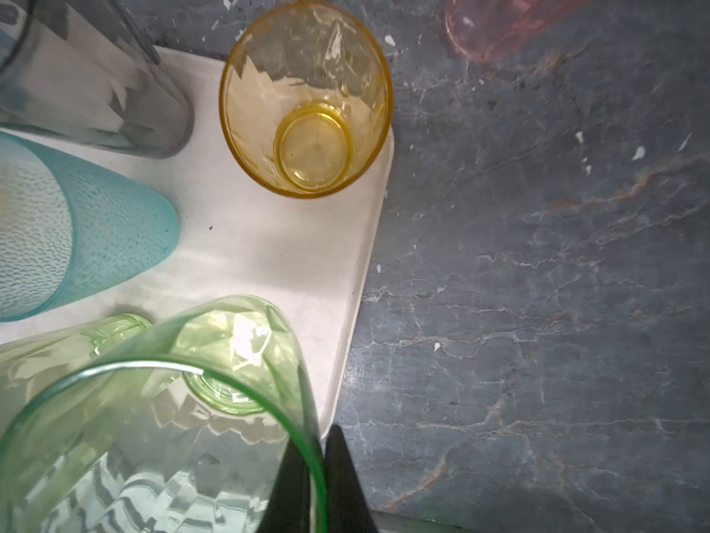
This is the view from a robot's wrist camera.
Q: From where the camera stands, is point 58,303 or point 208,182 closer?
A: Point 58,303.
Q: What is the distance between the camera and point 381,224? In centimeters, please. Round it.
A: About 25 cm.
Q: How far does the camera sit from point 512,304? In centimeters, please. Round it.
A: About 26 cm.
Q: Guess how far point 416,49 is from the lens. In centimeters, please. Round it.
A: About 23 cm.
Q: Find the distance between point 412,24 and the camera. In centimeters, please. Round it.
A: About 23 cm.
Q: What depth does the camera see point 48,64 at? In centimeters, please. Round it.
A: About 9 cm.
